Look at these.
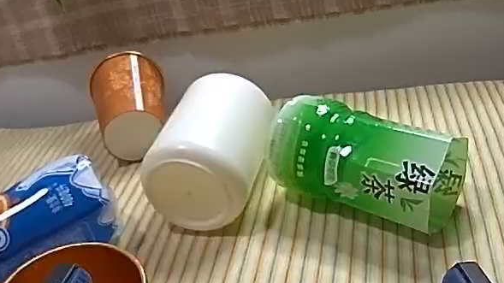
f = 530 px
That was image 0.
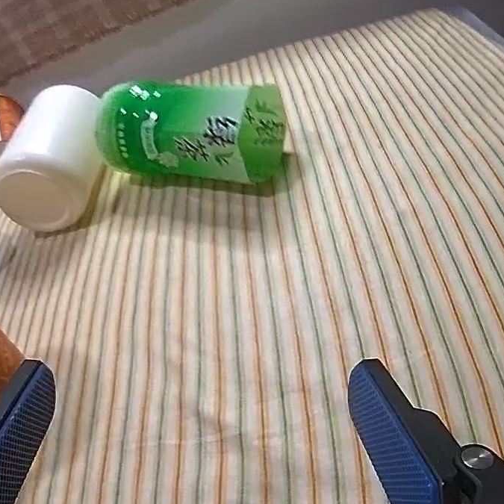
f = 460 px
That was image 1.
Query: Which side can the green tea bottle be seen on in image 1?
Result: left
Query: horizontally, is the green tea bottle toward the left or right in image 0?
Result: right
